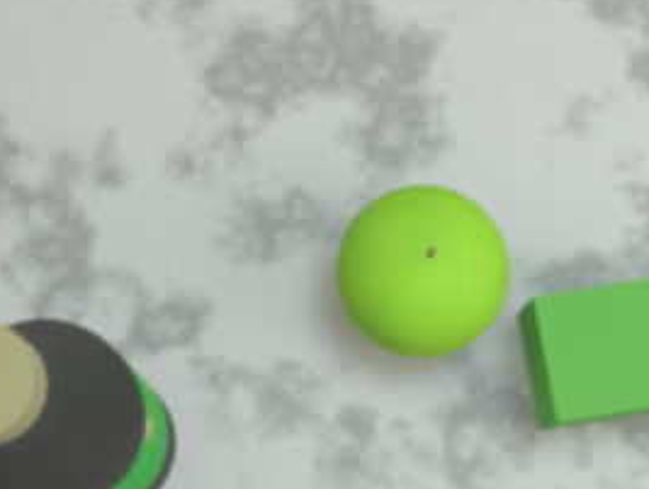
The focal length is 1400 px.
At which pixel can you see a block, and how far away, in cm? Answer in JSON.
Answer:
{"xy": [618, 351], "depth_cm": 53.8}

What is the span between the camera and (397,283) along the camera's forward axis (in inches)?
20.56

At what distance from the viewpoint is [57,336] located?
41.6cm

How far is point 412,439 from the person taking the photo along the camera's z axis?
22.44 inches

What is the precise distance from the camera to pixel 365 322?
536mm

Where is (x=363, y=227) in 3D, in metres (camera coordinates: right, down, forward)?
(0.015, -0.006, 0.536)

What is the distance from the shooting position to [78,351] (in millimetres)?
414

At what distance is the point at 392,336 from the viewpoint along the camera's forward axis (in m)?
0.533

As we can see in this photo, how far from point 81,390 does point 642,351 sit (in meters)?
0.237

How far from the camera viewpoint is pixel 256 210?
23.19 inches

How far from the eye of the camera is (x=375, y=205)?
1.775ft

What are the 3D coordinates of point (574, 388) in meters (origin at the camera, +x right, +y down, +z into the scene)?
(0.096, 0.055, 0.534)
